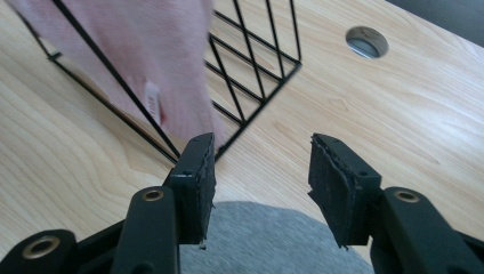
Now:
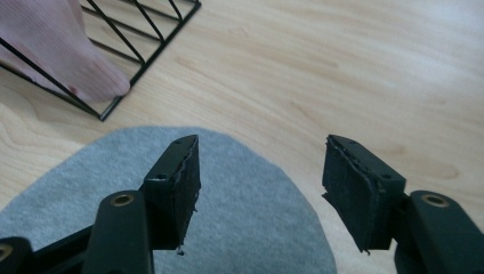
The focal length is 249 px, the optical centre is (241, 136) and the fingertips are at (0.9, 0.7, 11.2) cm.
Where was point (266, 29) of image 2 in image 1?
[366, 106]
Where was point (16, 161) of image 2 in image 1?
[105, 212]
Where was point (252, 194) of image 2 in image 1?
out of view
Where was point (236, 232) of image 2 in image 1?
out of view
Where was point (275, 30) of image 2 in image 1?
[375, 109]
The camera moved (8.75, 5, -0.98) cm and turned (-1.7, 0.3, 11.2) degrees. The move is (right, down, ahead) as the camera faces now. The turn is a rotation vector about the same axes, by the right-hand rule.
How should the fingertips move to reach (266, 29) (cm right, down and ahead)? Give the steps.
Same point in image 1: (366, 106)
Lens distortion: small
Corrected for the turn = (366, 106) rotated by (1.7, -0.3, -11.2) degrees = (356, 75)
Disparity in x = 356 - 266 = 90 px
Pixels from centre = 356 - 241 = 115 px
Depth = (focal length * move right - pixels from centre * move ahead) / disparity = (249 * 8.75 - 115 * (-0.98)) / 90 = (2178.75 - (-112.7)) / 90 = 2291.45 / 90 = 25.5 cm
Right of the camera ~ 2.6 cm
Down from the camera ~ -11.1 cm
Offset = (right, down, depth) - fingertips = (2.6, -11.1, 25.5) - (0.9, 0.7, 11.2) = (1.7, -11.8, 14.3) cm
Between the fingers? no
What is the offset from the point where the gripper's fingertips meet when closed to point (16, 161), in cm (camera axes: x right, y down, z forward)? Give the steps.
Same point in image 1: (105, 212)
Lens distortion: small
Corrected for the turn = (105, 212) rotated by (1.7, -0.3, -11.2) degrees = (121, 229)
Disparity in x = 121 - 16 = 105 px
Pixels from centre = 121 - 241 = -120 px
Depth = (focal length * move right - pixels from centre * move ahead) / disparity = (249 * 8.75 - (-120) * (-0.98)) / 105 = (2178.75 - 117.6) / 105 = 2061.15 / 105 = 19.6 cm
Right of the camera ~ -17.9 cm
Down from the camera ~ 2.0 cm
Offset = (right, down, depth) - fingertips = (-17.9, 2.0, 19.6) - (0.9, 0.7, 11.2) = (-18.8, 1.3, 8.4) cm
Between the fingers? no
